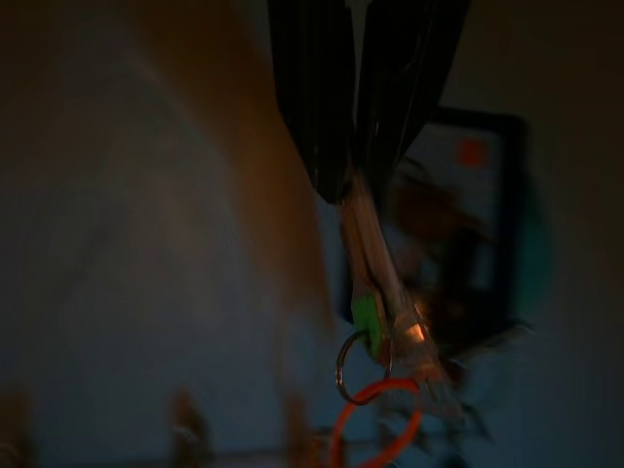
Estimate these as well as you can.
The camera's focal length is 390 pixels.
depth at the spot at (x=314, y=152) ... 3.3 inches
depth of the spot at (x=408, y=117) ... 3.1 inches
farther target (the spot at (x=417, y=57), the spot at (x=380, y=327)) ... the spot at (x=380, y=327)
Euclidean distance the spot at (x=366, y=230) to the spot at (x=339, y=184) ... 0.5 inches
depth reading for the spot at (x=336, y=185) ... 3.6 inches
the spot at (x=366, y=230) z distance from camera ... 3.8 inches
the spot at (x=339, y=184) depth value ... 3.6 inches
